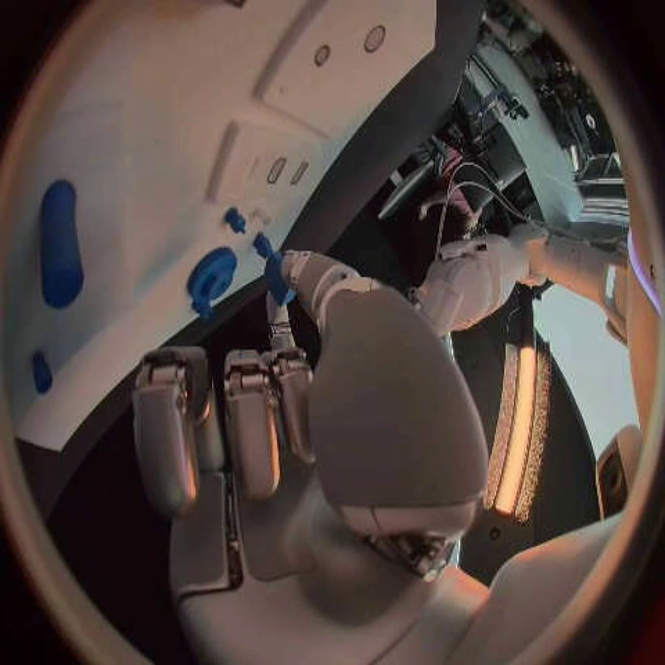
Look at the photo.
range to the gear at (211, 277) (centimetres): 16.9
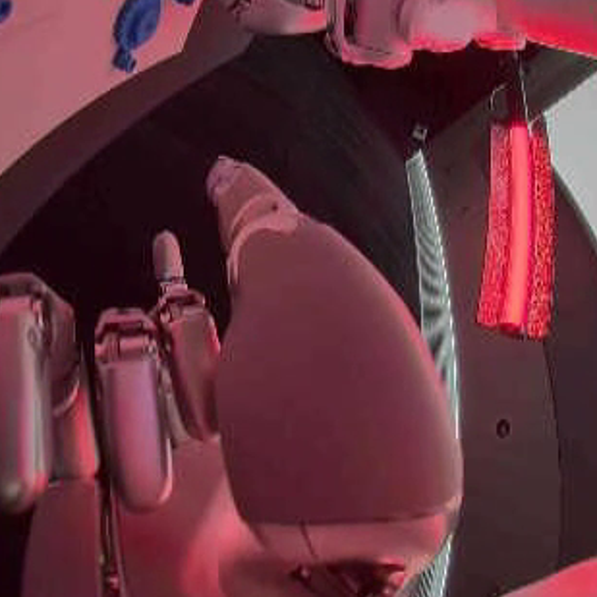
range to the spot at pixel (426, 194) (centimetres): 225.3
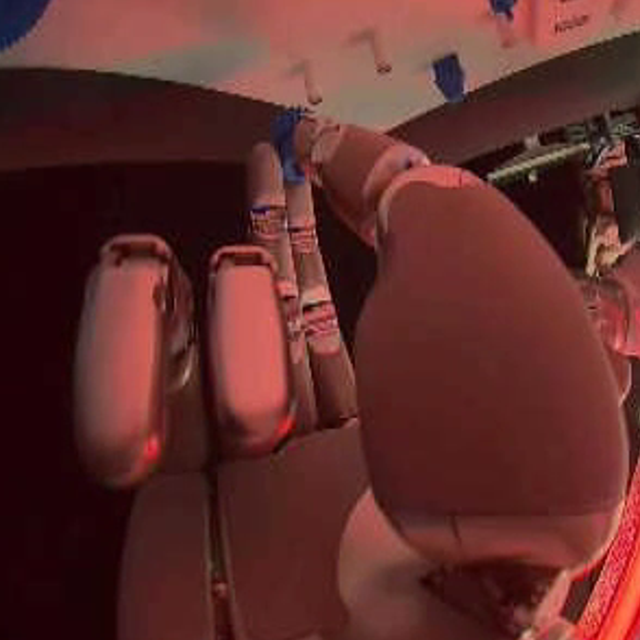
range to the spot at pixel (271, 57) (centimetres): 12.6
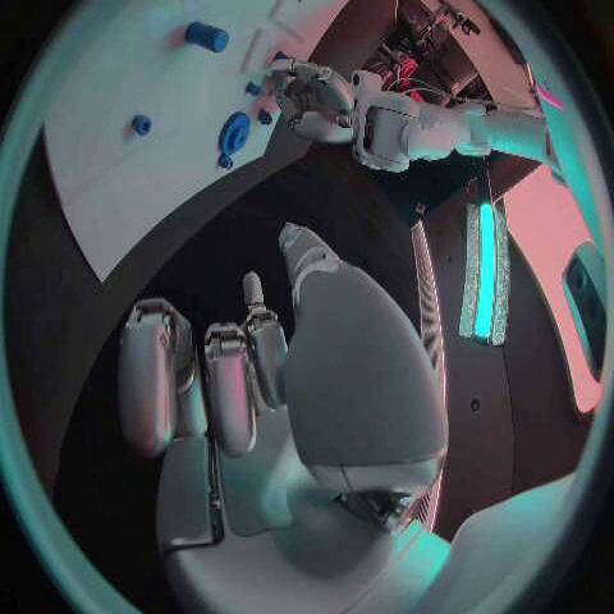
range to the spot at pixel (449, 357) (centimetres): 115.0
